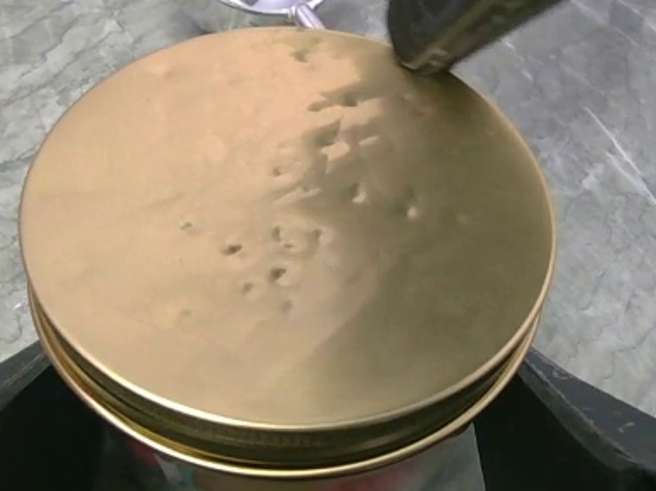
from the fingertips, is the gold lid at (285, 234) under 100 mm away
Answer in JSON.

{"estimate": true}

